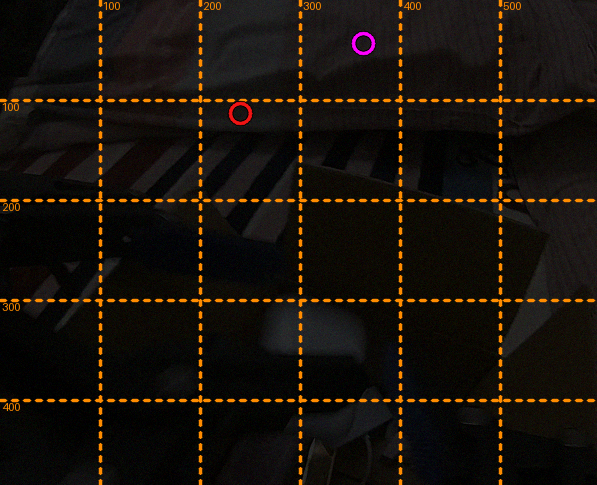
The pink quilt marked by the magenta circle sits 41.1 cm from the camera.
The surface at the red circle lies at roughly 49.1 cm from the camera.
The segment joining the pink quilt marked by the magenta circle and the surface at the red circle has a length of 19.6 cm.
